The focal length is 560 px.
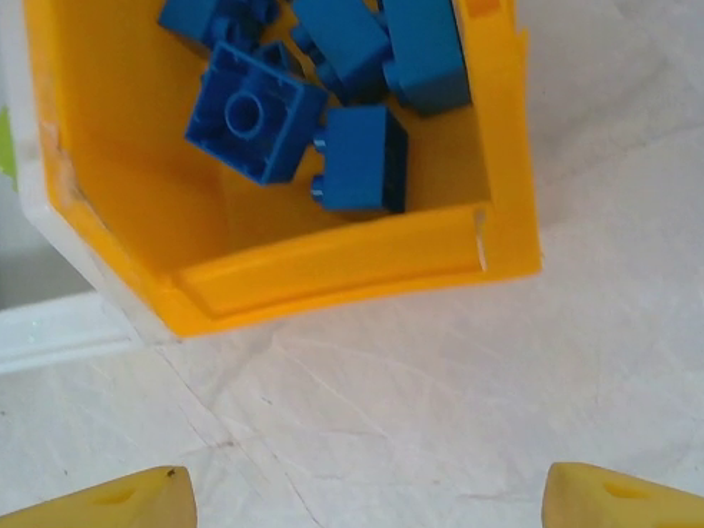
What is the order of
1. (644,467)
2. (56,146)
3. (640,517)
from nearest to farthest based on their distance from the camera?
(640,517), (56,146), (644,467)

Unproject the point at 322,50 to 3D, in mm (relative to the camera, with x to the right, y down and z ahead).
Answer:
(-9, -66, 176)

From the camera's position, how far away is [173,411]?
0.738 ft

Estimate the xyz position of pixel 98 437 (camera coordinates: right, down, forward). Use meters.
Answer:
(-0.107, 0.073, 0.236)

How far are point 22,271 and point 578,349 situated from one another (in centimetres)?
23.2

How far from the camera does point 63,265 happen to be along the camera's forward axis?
0.798ft

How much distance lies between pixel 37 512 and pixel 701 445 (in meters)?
0.177

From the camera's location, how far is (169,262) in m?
0.176

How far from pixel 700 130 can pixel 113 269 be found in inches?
7.20

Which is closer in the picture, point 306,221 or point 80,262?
point 80,262

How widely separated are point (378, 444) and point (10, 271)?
18.1 centimetres

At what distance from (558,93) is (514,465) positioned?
4.89 inches

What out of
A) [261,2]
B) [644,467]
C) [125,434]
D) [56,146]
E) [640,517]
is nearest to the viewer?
[640,517]

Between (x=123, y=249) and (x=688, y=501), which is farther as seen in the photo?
(x=123, y=249)

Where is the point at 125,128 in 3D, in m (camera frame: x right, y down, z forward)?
(-0.068, -0.041, 0.170)

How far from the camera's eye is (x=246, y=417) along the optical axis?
21.5 centimetres

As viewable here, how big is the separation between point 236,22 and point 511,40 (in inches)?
4.39

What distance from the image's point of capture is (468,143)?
7.51 inches

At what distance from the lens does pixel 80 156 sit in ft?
0.494

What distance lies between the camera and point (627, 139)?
179 millimetres

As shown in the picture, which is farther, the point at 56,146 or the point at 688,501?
the point at 56,146

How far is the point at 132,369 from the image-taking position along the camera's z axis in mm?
232

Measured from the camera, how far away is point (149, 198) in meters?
0.174
